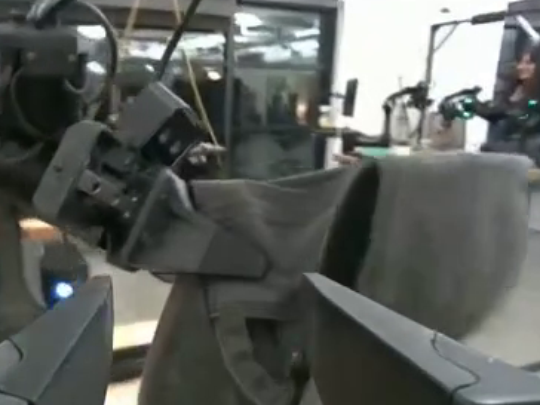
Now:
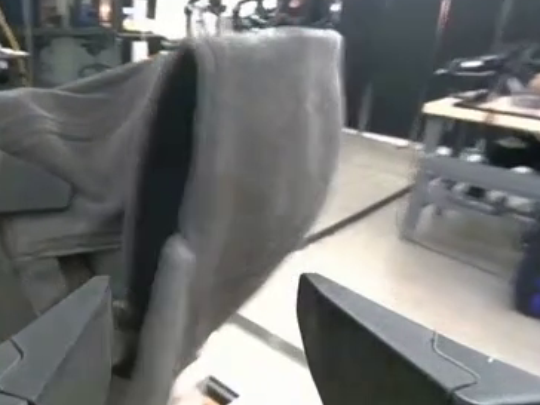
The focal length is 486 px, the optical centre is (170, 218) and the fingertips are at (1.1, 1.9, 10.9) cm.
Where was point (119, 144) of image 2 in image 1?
[313, 233]
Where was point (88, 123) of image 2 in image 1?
[288, 212]
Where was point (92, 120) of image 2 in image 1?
[293, 210]
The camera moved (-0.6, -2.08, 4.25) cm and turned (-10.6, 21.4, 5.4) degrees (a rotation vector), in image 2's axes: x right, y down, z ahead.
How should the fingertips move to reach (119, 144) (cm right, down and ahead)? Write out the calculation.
Same point in image 1: (313, 233)
Lens distortion: small
Without the rotation = (313, 233) rotated by (10.6, -21.4, -5.4) degrees = (124, 138)
Parallax in y = 138 - 144 = -6 px, too small to triangulate
Estimated depth ≈ 22.1 cm
Right of the camera = (x - centre x) · depth / focal length = (119 - 170) · 22.1 / 486 = -2.3 cm
Down from the camera = (y - centre y) · depth / focal length = (144 - 218) · 22.1 / 486 = -3.4 cm
From the fingertips = (right, down, depth) - fingertips = (-2.3, -3.4, 22.1) - (1.1, 1.9, 10.9) = (-3.4, -5.3, 11.2) cm
Between the fingers? no
